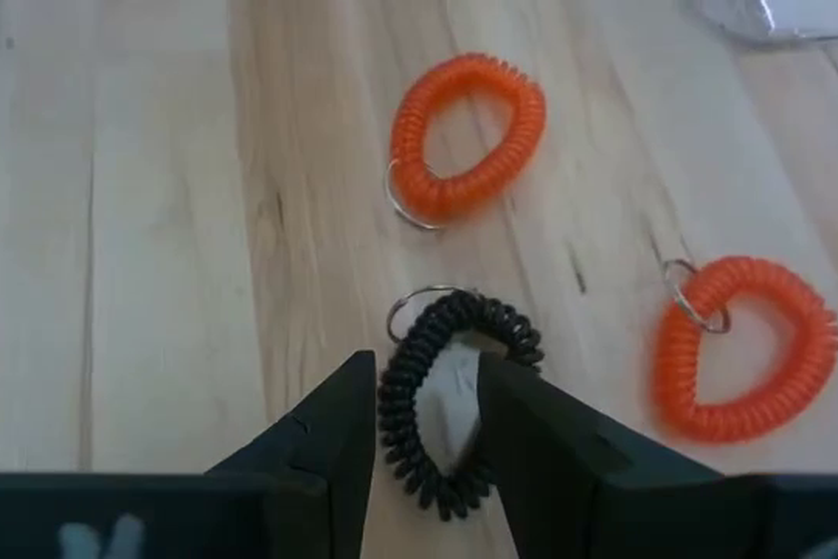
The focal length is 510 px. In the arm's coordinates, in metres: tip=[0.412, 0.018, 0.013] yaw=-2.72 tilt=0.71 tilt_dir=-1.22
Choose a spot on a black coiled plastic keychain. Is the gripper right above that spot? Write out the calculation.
Black coiled plastic keychain: at (461, 311)
Going straight down, the gripper lands at: (416, 384)
Offset right in the image: about 0.013 m
Offset up in the image: about 0.018 m
Image right, in the arm's axes = (cos(yaw), sin(yaw)) = (cos(-2.72), sin(-2.72)) = (-0.912, -0.409)
Image up, in the arm's axes = (-sin(yaw), cos(yaw)) = (0.409, -0.912)
Move = offset right * image right + offset up * image up = 0.013 * (-0.912, -0.409) + 0.018 * (0.409, -0.912) = (-0.004, -0.022) m
New position = tip + move = (0.412, 0.018) + (-0.004, -0.022) = (0.408, -0.004) m
Length of the move = sqrt((-0.004)^2 + (-0.022)^2) = 0.022 m
Lined up (within 0.02 m)? 0.022 >= 0.02, so no
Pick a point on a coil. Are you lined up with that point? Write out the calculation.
Coil: at (441, 199)
Going straight down, the gripper lands at: (416, 384)
Offset right in the image: about 0.009 m
Offset up in the image: about 0.051 m
Image right, in the arm's axes = (cos(yaw), sin(yaw)) = (cos(-2.72), sin(-2.72)) = (-0.912, -0.409)
Image up, in the arm's axes = (-sin(yaw), cos(yaw)) = (0.409, -0.912)
Move = offset right * image right + offset up * image up = 0.009 * (-0.912, -0.409) + 0.051 * (0.409, -0.912) = (0.013, -0.050) m
New position = tip + move = (0.412, 0.018) + (0.013, -0.050) = (0.425, -0.032) m
Length of the move = sqrt(0.013^2 + (-0.050)^2) = 0.052 m
Lined up (within 0.02 m)? 0.052 >= 0.02, so no
